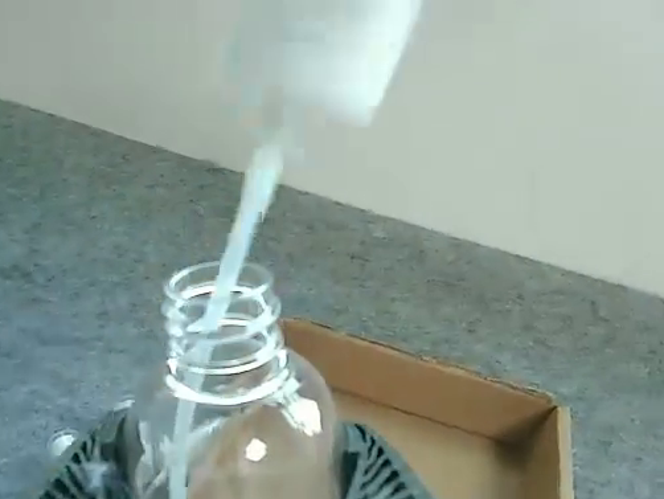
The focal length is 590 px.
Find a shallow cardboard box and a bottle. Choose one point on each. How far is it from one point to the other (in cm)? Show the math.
Shallow cardboard box: pixel (486, 442), depth ~ 32.3 cm
Bottle: pixel (259, 459), depth ~ 10.8 cm
Gap in the image plane ~ 13.0 cm
Depth gap = 32.3 - 10.8 = 21.5 cm
Straight-line distance = sqrt(gap in the image plane**2 + depth gap**2) = sqrt(13.0**2 + 21.5**2) = 25.1 cm
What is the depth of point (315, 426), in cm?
11.1
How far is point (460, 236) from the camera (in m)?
0.47
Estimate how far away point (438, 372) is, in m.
0.31
